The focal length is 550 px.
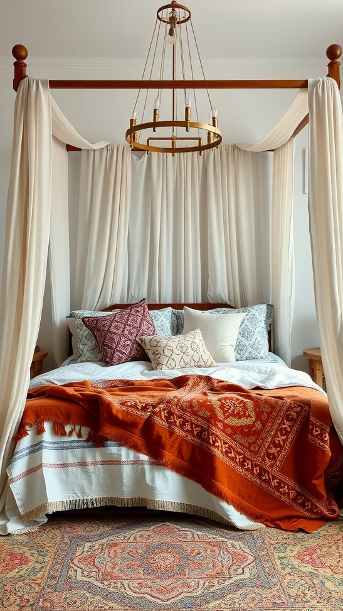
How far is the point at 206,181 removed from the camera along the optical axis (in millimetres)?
4762

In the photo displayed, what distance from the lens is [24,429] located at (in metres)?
2.80

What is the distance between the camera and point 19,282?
2901 millimetres

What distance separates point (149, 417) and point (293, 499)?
2.70ft

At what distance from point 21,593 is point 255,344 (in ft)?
8.51

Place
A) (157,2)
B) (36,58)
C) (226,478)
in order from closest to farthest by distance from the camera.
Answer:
(226,478), (157,2), (36,58)

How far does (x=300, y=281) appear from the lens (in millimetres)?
4838

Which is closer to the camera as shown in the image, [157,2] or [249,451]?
[249,451]

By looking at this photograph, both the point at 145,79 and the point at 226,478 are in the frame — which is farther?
the point at 145,79

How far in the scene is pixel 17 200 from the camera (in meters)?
2.91

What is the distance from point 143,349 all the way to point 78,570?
6.43 ft

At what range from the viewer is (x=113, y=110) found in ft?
15.7

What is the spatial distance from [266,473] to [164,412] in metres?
0.59

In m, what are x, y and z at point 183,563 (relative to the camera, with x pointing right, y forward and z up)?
(0.05, 2.39, -1.11)

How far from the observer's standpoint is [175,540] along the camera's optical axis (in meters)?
2.59

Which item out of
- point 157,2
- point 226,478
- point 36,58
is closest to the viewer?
point 226,478

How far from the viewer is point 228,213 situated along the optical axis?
4.68 metres

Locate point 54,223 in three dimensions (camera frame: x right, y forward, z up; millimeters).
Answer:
(-901, 4248, 631)

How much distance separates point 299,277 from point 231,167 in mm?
1113

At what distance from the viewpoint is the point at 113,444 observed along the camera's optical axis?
2.77m

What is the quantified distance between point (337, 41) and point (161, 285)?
2.43 m

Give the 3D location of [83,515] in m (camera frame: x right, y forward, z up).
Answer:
(-0.46, 2.88, -1.09)

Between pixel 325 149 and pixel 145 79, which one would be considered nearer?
pixel 325 149
